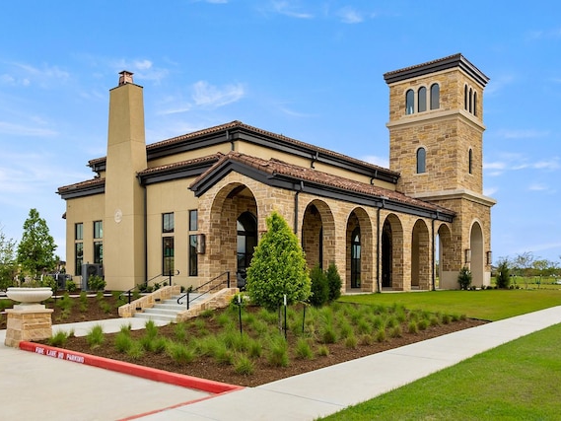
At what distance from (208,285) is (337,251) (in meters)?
5.48

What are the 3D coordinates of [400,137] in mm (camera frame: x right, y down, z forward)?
(7825, -4749, 34909)

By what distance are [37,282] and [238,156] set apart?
27.6 feet

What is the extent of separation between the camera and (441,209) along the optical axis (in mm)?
31088

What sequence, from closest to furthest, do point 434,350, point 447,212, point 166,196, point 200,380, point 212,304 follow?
1. point 200,380
2. point 434,350
3. point 212,304
4. point 166,196
5. point 447,212

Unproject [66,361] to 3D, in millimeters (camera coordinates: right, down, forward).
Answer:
(-4367, 3078, 10839)

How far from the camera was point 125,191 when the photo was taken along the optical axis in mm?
25682

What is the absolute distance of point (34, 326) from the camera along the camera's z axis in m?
12.7

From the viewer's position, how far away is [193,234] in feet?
75.7

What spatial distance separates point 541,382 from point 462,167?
87.1ft

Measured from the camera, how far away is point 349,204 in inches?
915

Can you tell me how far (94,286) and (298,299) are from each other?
14095mm

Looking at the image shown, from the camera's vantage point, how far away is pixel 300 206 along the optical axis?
20217mm

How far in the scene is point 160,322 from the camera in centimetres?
1707

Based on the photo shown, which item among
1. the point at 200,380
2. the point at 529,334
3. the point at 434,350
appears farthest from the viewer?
the point at 529,334

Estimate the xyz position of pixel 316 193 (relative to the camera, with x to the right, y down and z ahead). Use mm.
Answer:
(1437, -662, 21103)

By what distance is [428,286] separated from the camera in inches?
1201

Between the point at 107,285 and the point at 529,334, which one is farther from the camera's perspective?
the point at 107,285

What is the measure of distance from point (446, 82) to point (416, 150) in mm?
4488

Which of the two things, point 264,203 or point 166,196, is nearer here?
point 264,203

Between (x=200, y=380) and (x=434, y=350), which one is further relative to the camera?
(x=434, y=350)

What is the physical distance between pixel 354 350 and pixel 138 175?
16.8 metres

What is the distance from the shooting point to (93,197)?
29.0 m
